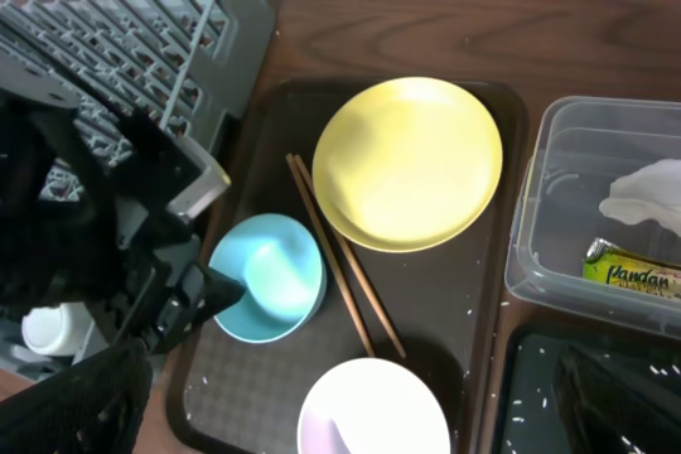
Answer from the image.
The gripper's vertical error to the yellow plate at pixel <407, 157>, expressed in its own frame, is 3.9cm down.
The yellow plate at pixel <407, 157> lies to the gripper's right.
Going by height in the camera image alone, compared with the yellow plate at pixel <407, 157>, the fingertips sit lower.
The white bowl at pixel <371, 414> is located 28.0cm from the end effector's fingertips.
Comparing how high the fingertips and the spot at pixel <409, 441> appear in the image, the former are higher.
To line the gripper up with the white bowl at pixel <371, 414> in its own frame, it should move 1.9cm right and 21.7cm down.
